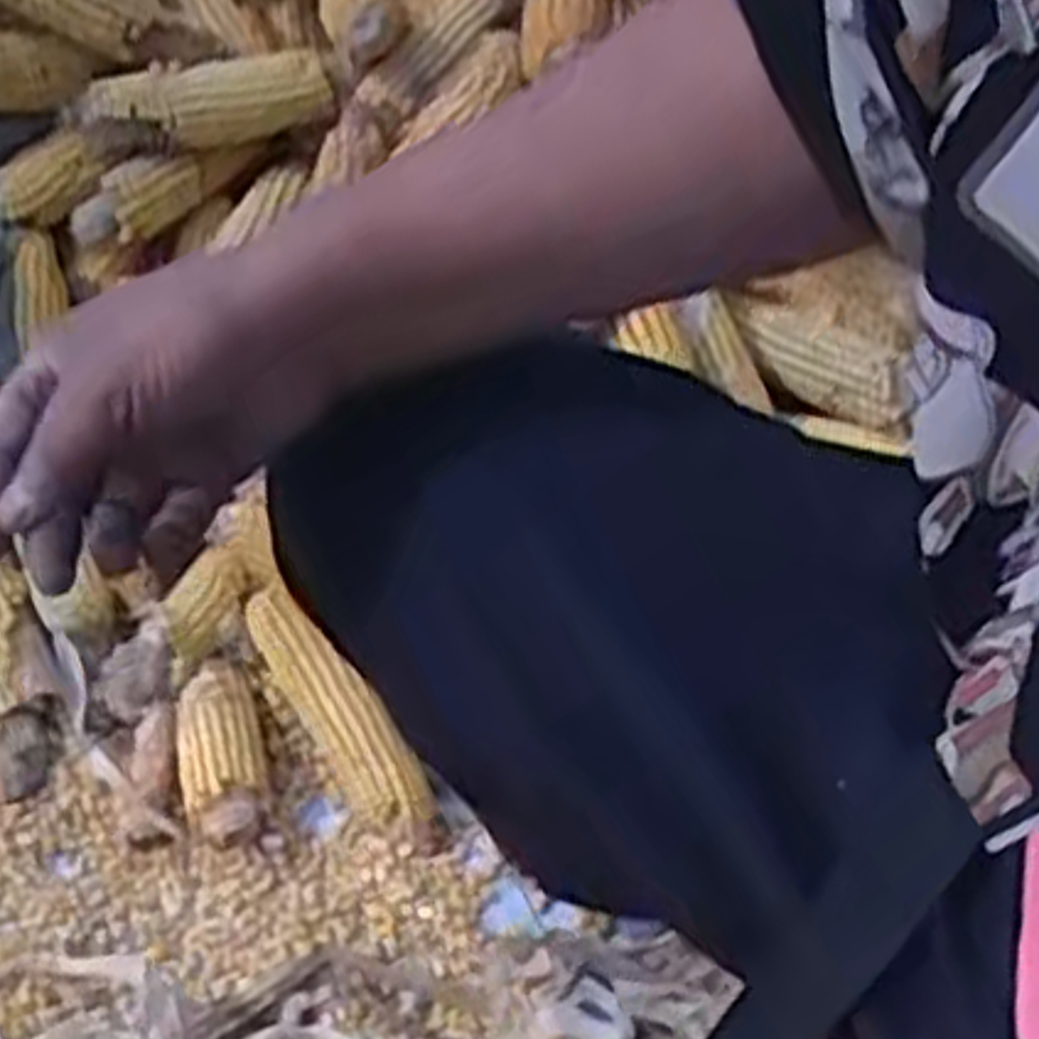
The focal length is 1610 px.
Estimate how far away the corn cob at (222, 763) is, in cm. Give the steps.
Edge pixels: (215, 659), (228, 842)
Actual size ≈ 11.7 cm
Size in pixels = √((228 - 215)² + (842 - 659)²) = 183 px
Depth = focal length × actual size / size in pixels = 1610 × 11.7 / 183 = 102.9 cm
